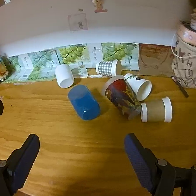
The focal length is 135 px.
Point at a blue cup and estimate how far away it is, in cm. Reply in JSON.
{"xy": [84, 105], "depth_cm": 37.2}
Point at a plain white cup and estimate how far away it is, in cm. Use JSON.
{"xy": [63, 76], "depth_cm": 48.1}
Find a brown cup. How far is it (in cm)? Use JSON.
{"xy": [156, 109], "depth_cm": 31.1}
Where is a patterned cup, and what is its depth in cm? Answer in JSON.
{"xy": [120, 96], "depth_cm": 35.1}
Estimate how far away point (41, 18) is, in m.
0.459
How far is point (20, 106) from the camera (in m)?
0.490
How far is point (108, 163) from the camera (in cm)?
29.6
